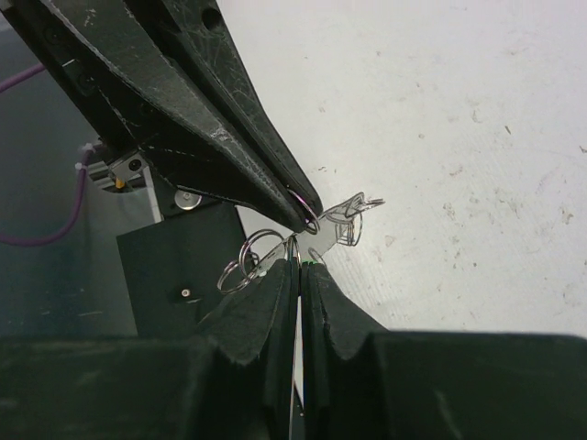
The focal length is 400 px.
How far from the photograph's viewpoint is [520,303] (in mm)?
406

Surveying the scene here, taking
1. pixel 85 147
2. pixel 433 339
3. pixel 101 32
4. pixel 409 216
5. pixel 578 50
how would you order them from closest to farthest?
pixel 433 339 → pixel 101 32 → pixel 409 216 → pixel 85 147 → pixel 578 50

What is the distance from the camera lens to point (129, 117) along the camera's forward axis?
0.531 feet

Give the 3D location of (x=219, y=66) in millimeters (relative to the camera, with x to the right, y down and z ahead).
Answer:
(-26, -55, 142)

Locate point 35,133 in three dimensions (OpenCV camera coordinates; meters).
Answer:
(-0.316, -0.106, 0.494)

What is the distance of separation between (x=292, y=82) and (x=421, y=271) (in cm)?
28.7

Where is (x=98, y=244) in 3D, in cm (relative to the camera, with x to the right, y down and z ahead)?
(-21.3, 2.7, 44.1)

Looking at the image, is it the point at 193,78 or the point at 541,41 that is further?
the point at 541,41

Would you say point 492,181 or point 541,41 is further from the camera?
point 541,41

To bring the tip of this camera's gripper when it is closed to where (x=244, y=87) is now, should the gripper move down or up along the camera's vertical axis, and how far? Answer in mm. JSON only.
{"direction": "up", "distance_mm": 66}

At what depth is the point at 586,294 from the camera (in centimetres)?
40.7

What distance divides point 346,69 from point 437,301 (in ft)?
1.029

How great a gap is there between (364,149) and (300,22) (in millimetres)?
217

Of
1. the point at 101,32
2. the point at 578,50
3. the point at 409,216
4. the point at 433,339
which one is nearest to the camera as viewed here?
the point at 433,339

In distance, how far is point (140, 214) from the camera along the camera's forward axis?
452 millimetres

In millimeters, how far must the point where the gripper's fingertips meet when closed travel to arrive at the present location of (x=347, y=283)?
279

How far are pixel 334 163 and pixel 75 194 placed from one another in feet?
0.987

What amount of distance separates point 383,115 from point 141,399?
1.640 feet

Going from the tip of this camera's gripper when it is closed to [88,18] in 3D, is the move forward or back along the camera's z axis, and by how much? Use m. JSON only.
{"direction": "back", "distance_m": 0.023}

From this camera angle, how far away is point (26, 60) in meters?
0.535

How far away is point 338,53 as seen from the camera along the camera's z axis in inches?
20.80

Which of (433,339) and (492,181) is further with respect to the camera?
(492,181)

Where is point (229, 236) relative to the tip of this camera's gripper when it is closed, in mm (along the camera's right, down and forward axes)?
(-71, 0, 289)

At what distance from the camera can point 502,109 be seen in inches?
19.37

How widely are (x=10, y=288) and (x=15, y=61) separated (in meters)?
0.310

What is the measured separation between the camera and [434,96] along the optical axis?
501mm

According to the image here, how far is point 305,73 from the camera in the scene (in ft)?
1.700
